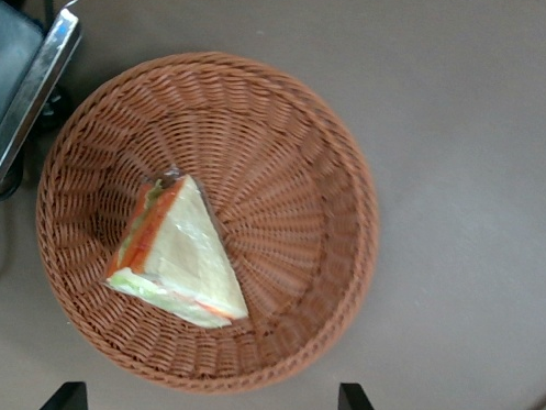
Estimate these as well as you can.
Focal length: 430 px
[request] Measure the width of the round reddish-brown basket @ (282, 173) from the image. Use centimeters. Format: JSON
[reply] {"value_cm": 28.8}
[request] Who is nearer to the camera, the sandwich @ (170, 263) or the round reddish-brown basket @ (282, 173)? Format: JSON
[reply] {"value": "sandwich"}
